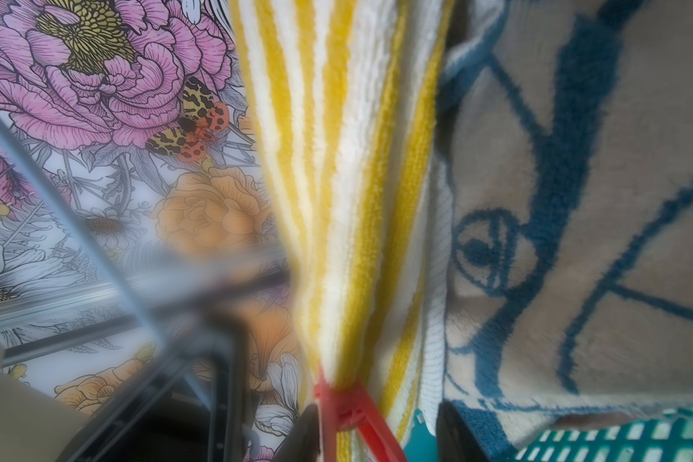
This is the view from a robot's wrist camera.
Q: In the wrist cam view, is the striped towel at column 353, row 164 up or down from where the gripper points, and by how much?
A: 0.074 meters up
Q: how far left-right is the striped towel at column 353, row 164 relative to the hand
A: 0.007 meters to the left
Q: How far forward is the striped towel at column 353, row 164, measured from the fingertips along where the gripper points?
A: 0.015 meters
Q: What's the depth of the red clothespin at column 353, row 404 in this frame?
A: 0.096 meters
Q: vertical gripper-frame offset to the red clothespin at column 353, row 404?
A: 0.003 meters up
